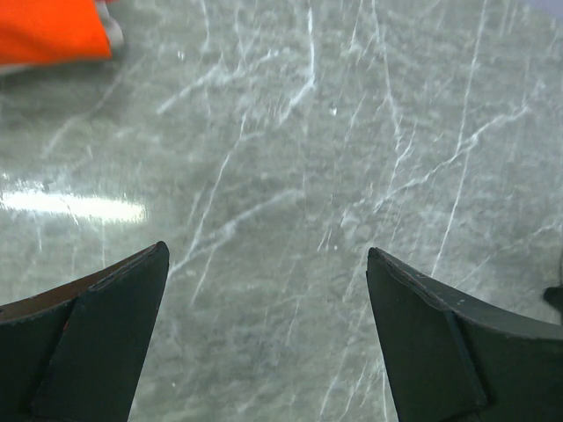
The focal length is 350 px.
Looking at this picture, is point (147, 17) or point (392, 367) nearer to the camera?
point (392, 367)

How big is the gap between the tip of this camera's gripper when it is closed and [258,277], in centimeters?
20.2

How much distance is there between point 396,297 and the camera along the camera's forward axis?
11.2 centimetres

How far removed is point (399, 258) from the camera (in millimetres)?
414

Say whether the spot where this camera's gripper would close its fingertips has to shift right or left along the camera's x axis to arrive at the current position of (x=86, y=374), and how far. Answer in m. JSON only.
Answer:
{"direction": "left", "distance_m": 0.044}

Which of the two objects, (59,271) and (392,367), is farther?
(59,271)

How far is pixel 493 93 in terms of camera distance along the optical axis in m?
0.518

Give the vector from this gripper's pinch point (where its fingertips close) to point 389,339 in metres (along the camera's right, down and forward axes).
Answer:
(0.044, 0.027, -0.030)

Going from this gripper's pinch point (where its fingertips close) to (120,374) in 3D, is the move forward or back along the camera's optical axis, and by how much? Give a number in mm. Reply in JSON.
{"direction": "back", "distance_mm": 43}

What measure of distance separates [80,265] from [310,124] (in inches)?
10.63

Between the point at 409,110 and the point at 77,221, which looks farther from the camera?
the point at 409,110

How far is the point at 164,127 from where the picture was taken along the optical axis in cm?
32.9

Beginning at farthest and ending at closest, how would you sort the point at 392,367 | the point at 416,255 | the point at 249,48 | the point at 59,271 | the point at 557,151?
1. the point at 557,151
2. the point at 416,255
3. the point at 249,48
4. the point at 59,271
5. the point at 392,367

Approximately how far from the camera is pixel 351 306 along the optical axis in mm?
381

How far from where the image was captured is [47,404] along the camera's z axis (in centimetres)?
7.6

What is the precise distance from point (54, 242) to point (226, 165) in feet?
0.541

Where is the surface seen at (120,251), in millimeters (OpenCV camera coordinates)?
(-140, 34, 301)

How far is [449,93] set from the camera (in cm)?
48.3

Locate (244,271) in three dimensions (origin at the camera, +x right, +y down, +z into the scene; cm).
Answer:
(-3.5, 5.7, 34.1)

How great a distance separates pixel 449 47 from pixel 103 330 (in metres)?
0.567

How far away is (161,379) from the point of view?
301 millimetres

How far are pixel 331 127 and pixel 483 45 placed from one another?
32.4 centimetres

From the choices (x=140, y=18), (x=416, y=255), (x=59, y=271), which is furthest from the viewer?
(x=416, y=255)

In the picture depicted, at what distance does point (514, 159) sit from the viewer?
0.518 metres

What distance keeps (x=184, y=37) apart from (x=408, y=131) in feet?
0.953

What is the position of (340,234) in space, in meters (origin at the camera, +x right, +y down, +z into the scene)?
(0.068, 0.024, 0.387)
